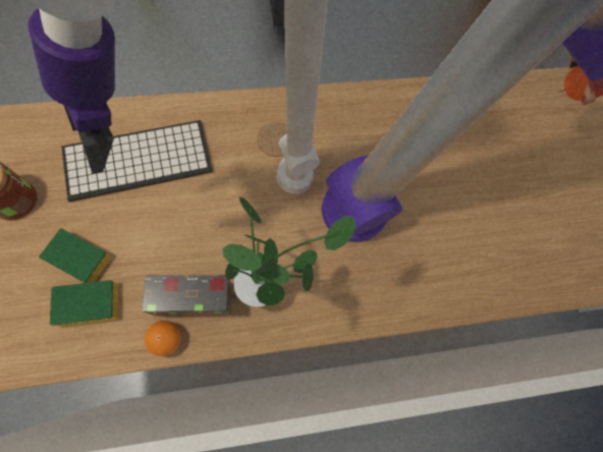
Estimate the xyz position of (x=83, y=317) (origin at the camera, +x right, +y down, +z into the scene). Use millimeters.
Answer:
(-402, 168, 743)

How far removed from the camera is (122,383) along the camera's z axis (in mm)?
1493

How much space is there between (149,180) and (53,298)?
0.29 metres

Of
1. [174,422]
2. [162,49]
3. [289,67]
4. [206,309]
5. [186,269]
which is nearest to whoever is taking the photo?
[289,67]

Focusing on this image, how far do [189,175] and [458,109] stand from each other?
1.877ft

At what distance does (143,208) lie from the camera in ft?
2.80

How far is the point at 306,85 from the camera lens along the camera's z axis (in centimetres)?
54.8

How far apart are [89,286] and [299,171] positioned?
0.46 metres

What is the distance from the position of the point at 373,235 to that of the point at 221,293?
1.093 feet

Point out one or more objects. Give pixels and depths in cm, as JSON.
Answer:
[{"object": "sponge", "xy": [75, 257], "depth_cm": 77.3}, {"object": "box", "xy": [186, 295], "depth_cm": 71.8}, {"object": "jar", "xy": [0, 189], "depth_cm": 72.8}]

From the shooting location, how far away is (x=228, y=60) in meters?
1.96

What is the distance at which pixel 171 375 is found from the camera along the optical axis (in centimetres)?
151.6

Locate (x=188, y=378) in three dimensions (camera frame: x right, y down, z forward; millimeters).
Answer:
(-421, 570, 1519)

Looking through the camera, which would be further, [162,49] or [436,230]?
[162,49]

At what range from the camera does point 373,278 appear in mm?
851

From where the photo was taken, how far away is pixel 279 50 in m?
2.01

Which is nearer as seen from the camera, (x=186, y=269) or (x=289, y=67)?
(x=289, y=67)

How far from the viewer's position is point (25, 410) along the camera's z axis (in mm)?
1438
